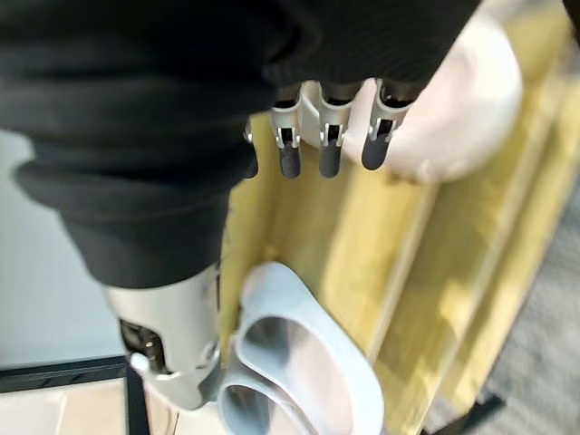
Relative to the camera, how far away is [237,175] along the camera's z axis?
59 millimetres

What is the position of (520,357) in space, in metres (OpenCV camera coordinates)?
(0.435, 0.228, 0.506)

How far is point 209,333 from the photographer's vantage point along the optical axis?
0.069 meters

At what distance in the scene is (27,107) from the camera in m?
0.040

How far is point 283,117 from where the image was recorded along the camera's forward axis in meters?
0.137

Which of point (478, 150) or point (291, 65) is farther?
point (478, 150)

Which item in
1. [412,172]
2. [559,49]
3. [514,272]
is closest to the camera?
[412,172]

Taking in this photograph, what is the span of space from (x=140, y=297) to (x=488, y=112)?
217 mm

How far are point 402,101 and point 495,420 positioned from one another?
676 millimetres

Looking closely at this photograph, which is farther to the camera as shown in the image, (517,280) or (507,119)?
(517,280)

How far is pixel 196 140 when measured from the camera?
49 mm

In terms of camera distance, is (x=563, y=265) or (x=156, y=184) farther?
(x=563, y=265)

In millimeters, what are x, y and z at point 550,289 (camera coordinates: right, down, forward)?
(464, 101, 481)

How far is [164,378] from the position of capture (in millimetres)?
68

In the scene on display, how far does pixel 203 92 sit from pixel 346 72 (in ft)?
0.141

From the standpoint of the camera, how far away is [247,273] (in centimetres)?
39.8

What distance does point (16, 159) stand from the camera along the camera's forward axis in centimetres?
26.2

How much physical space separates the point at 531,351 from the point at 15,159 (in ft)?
2.544

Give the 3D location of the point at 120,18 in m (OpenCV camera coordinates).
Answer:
(-0.020, -0.027, 0.036)

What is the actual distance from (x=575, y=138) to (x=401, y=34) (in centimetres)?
52.3

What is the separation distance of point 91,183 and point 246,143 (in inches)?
1.17

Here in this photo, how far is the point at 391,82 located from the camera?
0.100 metres

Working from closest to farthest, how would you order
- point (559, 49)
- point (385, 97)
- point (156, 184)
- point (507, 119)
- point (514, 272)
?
point (156, 184), point (385, 97), point (507, 119), point (559, 49), point (514, 272)
